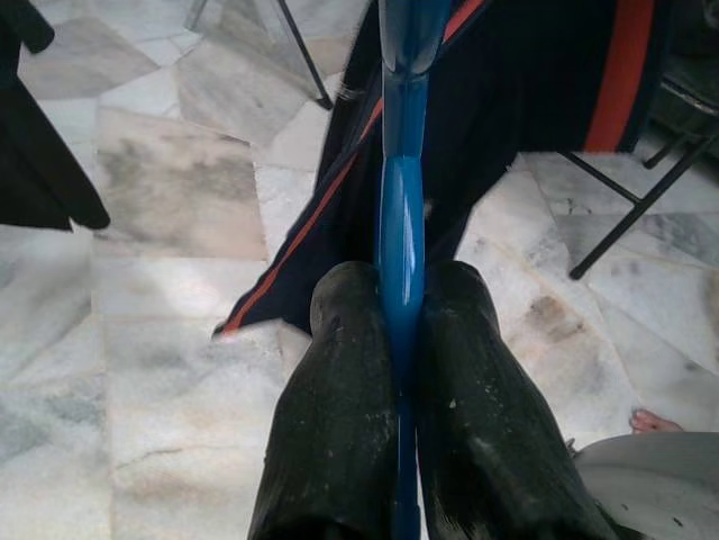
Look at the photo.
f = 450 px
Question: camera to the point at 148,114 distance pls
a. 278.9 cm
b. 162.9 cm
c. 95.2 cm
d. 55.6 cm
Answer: c

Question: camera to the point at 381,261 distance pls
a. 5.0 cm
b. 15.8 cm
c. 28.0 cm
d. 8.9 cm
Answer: d

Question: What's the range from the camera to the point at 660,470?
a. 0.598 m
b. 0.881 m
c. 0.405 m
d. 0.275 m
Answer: d

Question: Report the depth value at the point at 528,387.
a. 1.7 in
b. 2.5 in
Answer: b

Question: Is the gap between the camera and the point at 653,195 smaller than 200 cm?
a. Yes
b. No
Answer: a

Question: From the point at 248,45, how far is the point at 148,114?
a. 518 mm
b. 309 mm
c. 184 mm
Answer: b

